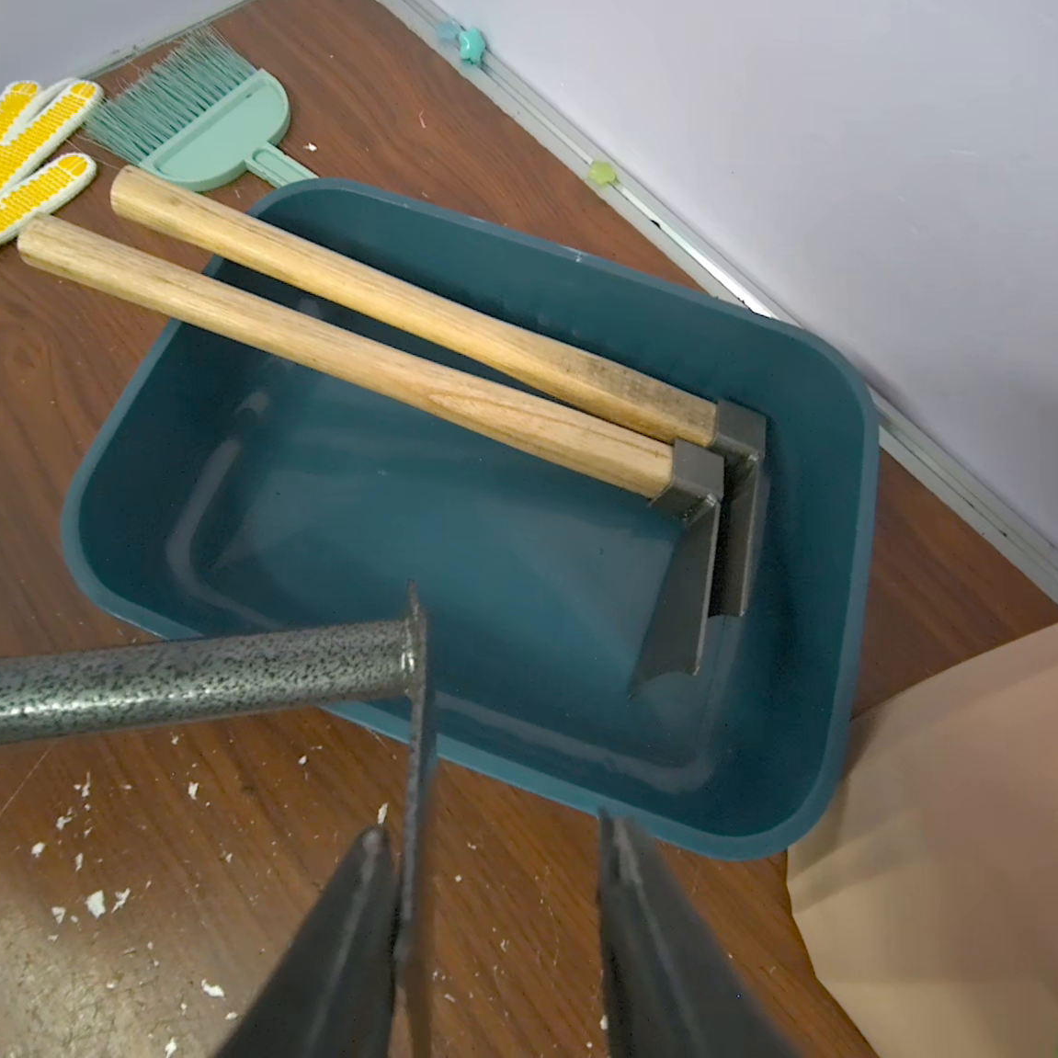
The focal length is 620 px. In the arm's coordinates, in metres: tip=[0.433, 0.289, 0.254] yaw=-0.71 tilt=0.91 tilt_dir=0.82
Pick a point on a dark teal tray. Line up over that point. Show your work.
Dark teal tray: pixel (268, 493)
Where the gripper would land: (465, 839)
Gap right in the image ≈ -0.118 m
Gap up in the image ≈ 0.169 m
Image right, in the arm's axes = (cos(yaw), sin(yaw)) = (cos(-0.71), sin(-0.71)) = (0.758, -0.652)
Image up, in the arm's axes = (-sin(yaw), cos(yaw)) = (0.652, 0.758)
Move = gap right × image right + gap up × image up = -0.118 × (0.758, -0.652) + 0.169 × (0.652, 0.758) = (0.021, 0.205) m
New position = tip + move = (0.433, 0.289) + (0.021, 0.205) = (0.454, 0.494) m
Distance to move = √(0.021² + 0.205²) = 0.206 m
Lined up before moving (within 0.02 m)? 0.206 ≥ 0.02, so no
